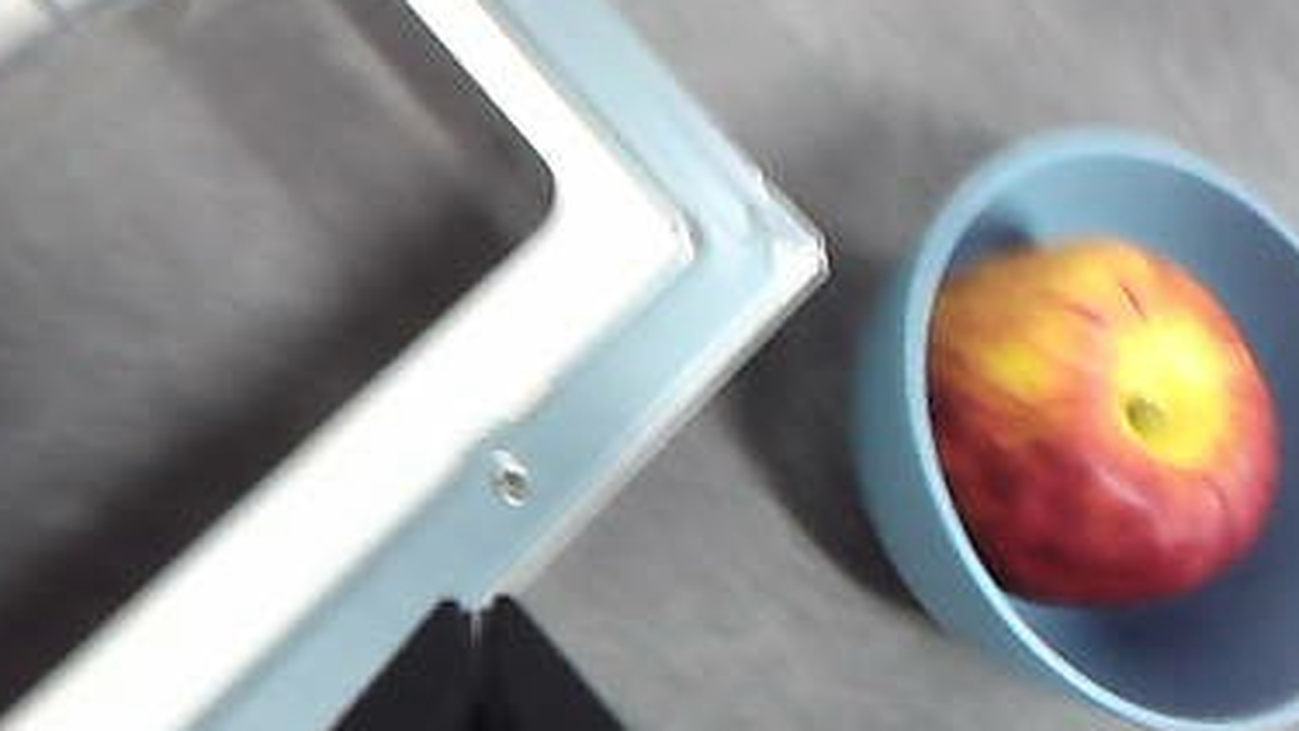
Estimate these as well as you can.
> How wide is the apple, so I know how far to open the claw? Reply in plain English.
Just about 0.066 m.
